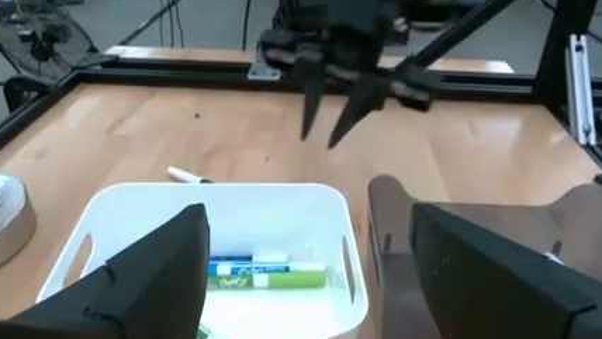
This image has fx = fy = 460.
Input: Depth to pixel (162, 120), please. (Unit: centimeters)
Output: around 61.4 centimeters
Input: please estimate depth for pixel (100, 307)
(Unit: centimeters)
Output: around 6.0 centimeters
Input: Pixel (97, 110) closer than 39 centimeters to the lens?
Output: no
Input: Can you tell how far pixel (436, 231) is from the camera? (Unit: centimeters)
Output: around 9.5 centimeters
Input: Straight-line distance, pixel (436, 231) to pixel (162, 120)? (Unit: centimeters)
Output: around 57.0 centimeters
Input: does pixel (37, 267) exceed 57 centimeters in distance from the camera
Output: no
